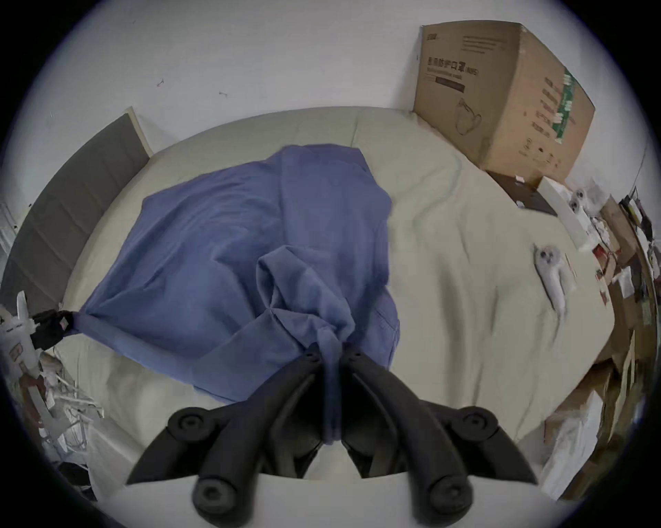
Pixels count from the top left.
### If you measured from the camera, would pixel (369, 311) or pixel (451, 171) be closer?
Pixel (369, 311)

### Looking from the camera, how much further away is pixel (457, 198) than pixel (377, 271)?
Roughly 100 millimeters

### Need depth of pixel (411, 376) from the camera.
Roughly 170 millimeters

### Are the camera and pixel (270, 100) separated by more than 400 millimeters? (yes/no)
Yes

